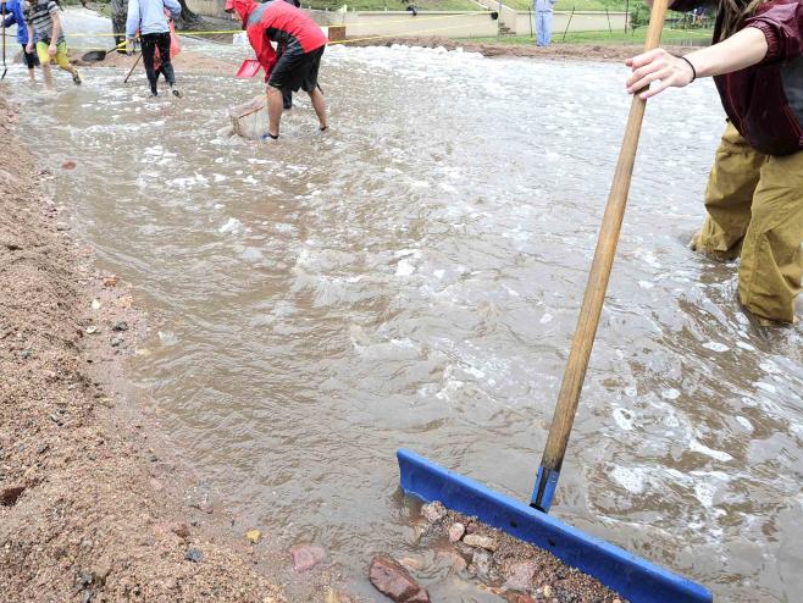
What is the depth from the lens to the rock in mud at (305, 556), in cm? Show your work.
Opposite edges: (290, 556), (325, 556)
True span across the view ~ 11.7 cm
Span in the image = 325 - 290 = 35 px
Focal length ~ 670 px
Distance from the camera = focal length * true span / span in the image = 670 * 11.7 / 35 = 224.0 cm
